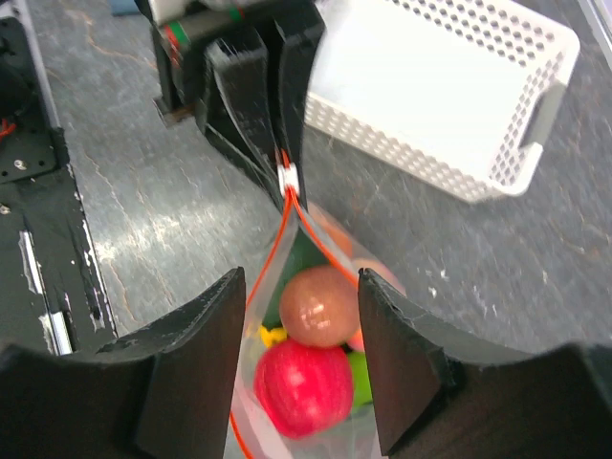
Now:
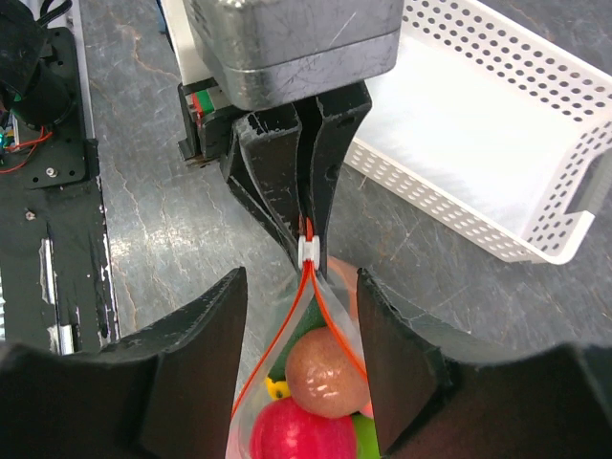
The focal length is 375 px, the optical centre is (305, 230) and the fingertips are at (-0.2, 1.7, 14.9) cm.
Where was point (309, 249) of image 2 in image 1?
[288, 176]
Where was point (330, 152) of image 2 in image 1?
[294, 80]
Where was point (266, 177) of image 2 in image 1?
[240, 106]
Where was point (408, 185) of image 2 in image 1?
[372, 137]
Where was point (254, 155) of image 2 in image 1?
[228, 80]
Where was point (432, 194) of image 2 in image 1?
[395, 143]
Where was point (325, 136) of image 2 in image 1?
[288, 61]
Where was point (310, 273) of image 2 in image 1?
[292, 202]
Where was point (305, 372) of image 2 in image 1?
[298, 308]
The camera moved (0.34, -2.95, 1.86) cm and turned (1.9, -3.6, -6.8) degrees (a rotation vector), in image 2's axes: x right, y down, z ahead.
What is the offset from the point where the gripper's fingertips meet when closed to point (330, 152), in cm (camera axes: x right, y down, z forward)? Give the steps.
In image 1: (294, 80)
Lens distortion: small
Corrected for the turn = (294, 80) rotated by (-1.9, 3.6, 6.8) degrees = (334, 95)
Disparity in y = 95 − 152 = -57 px
Pixels from centre = 95 − 230 = -135 px
Depth = (focal length × move down − pixels from centre × move ahead) / disparity = (375 × (-2.95) − (-135) × 1.86) / (-57) = (-1106.25 − (-251.1)) / (-57) = -855.15 / (-57) = 15.0 cm
Right of the camera = (x − centre x) × depth / focal length = (330 − 305) × 15.0 / 375 = 1.0 cm
Down from the camera = (y − centre y) × depth / focal length = (152 − 230) × 15.0 / 375 = -3.1 cm
Offset = (right, down, depth) − fingertips = (1.0, -3.1, 15.0) − (-0.2, 1.7, 14.9) = (1.2, -4.8, 0.1) cm
Would closing now pinch that exact spot? no
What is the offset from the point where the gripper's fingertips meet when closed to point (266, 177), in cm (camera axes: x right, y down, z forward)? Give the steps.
In image 1: (240, 106)
Lens distortion: small
Corrected for the turn = (240, 106) rotated by (-1.9, 3.6, 6.8) degrees = (279, 115)
Disparity in y = 115 − 177 = -62 px
Pixels from centre = 115 − 230 = -115 px
Depth = (focal length × move down − pixels from centre × move ahead) / disparity = (375 × (-2.95) − (-115) × 1.86) / (-62) = (-1106.25 − (-213.9)) / (-62) = -892.35 / (-62) = 14.4 cm
Right of the camera = (x − centre x) × depth / focal length = (266 − 305) × 14.4 / 375 = -1.5 cm
Down from the camera = (y − centre y) × depth / focal length = (177 − 230) × 14.4 / 375 = -2.0 cm
Offset = (right, down, depth) − fingertips = (-1.5, -2.0, 14.4) − (-0.2, 1.7, 14.9) = (-1.3, -3.7, -0.5) cm
Would closing now pinch that exact spot? no
